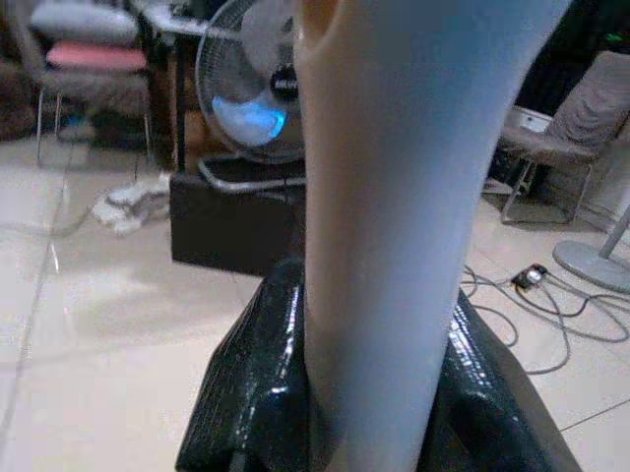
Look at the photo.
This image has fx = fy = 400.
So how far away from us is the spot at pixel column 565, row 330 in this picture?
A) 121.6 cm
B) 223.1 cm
A
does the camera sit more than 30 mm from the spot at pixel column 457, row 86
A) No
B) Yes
B
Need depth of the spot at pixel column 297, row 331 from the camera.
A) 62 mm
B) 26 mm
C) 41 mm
A
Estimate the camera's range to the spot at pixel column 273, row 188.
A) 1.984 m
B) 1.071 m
B
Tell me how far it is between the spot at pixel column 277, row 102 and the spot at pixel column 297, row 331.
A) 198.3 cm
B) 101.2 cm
B
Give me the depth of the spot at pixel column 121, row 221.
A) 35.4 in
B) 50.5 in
B
